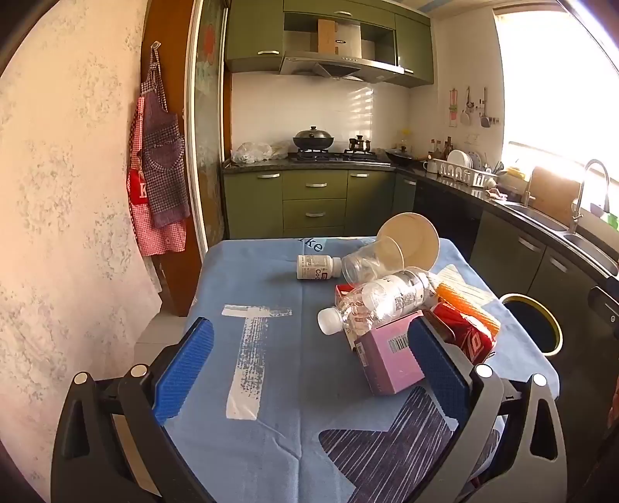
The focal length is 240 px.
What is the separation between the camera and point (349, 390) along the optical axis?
0.253 metres

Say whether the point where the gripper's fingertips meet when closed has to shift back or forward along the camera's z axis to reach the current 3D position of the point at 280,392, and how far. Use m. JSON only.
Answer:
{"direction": "forward", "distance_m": 0.120}

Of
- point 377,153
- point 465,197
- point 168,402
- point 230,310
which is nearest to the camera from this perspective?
point 168,402

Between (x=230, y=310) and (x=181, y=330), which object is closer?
(x=230, y=310)

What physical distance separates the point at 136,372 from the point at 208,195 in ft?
4.158

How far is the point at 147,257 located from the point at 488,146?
2.268 meters

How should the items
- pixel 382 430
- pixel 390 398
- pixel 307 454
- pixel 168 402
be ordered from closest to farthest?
1. pixel 168 402
2. pixel 307 454
3. pixel 382 430
4. pixel 390 398

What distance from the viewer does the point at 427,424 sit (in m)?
0.197

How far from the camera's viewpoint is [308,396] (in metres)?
0.248

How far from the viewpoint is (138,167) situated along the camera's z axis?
79.0 centimetres

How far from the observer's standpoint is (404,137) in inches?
79.55

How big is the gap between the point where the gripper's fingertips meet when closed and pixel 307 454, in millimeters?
175

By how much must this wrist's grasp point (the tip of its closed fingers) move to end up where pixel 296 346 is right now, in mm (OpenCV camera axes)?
(-15, 93, 187)

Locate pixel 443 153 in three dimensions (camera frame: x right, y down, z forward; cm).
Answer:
(109.8, -82.0, 156.8)

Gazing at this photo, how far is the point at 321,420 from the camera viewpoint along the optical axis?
21.8cm

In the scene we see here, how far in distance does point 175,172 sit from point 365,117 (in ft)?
5.768

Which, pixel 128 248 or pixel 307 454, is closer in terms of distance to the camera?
pixel 307 454

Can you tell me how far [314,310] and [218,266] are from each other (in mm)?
234

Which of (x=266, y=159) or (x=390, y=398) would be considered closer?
(x=390, y=398)

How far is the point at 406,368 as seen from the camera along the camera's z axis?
21.7 centimetres

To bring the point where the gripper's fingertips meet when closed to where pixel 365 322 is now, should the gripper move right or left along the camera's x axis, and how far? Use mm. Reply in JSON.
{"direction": "right", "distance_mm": 76}

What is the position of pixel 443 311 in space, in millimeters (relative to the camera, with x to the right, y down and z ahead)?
(185, 77, 282)

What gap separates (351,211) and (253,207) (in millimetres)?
708

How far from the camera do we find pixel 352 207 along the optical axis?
1.725 meters

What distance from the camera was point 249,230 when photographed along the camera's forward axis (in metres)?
1.672

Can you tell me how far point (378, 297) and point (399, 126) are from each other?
227.7cm

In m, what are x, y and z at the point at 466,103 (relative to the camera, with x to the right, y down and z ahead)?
(1.253, -1.195, 1.268)
